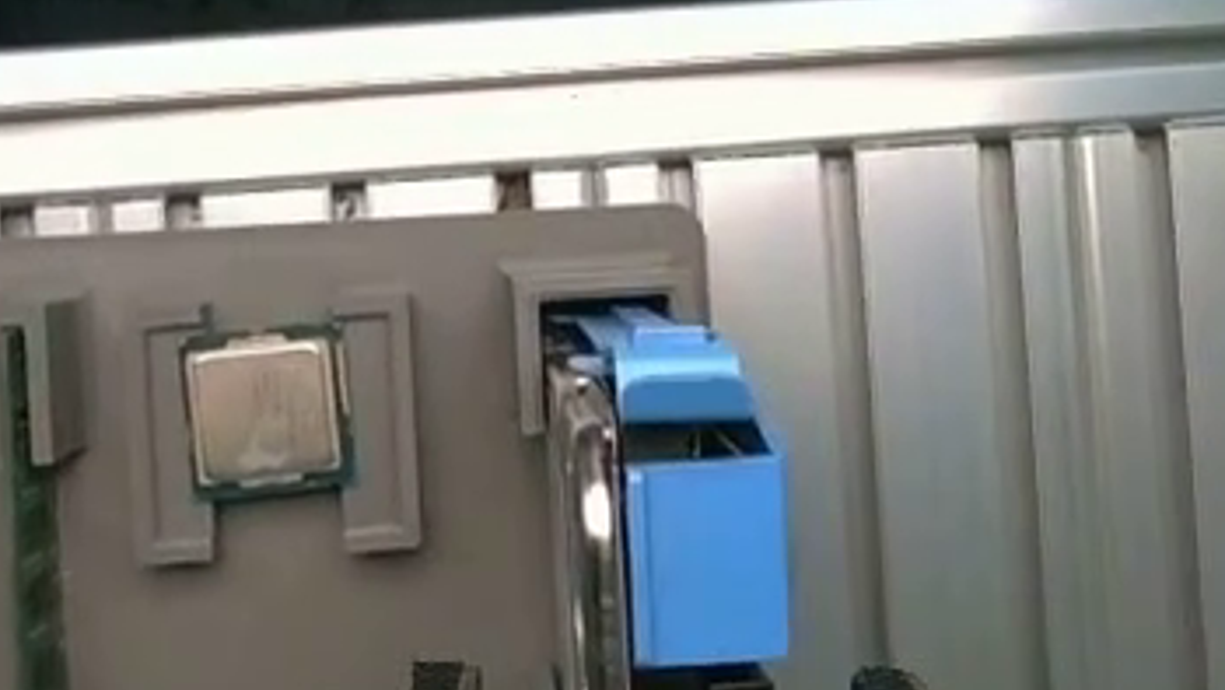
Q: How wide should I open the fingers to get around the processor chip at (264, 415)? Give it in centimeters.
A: 3.5 centimeters wide.
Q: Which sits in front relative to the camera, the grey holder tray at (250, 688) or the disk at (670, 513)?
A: The disk is closest.
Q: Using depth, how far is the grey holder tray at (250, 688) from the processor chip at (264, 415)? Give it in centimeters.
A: Roughly 6.6 centimeters.
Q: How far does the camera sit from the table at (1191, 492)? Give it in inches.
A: Around 13.5 inches.
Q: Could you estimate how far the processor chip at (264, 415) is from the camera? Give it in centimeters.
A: Depth: 31.3 centimeters.
